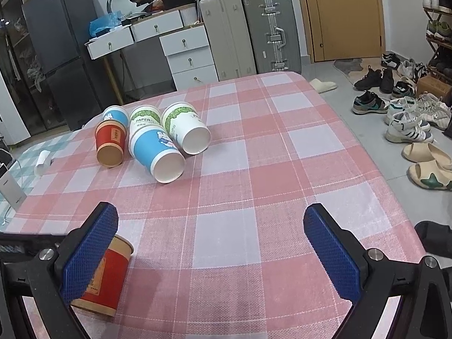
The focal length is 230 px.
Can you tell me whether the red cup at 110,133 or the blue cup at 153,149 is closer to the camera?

The blue cup

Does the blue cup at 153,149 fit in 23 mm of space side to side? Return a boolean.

False

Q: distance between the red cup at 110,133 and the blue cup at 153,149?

~0.152 m

